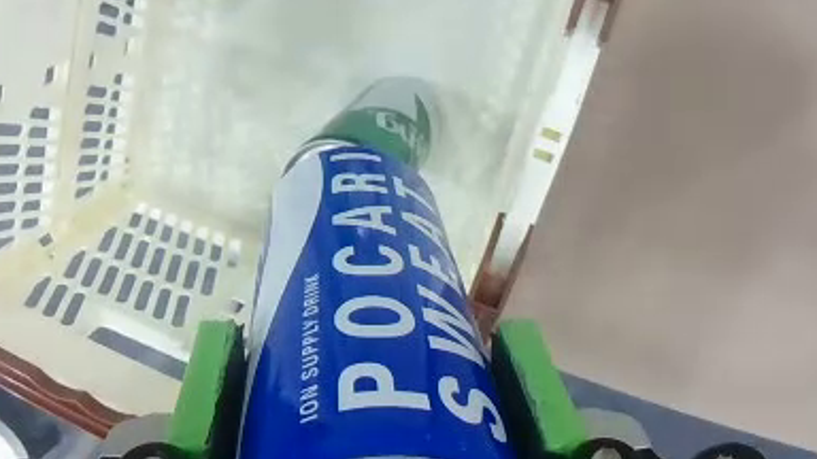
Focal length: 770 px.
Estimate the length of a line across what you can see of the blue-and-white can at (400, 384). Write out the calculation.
True span ≈ 4.2 cm
Edge pixels: (249, 379), (494, 388)
Span in pixels = sqrt((494 - 249)^2 + (388 - 379)^2) = 245 px
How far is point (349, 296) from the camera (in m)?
0.140
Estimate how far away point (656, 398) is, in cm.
46.0
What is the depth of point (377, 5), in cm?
43.4
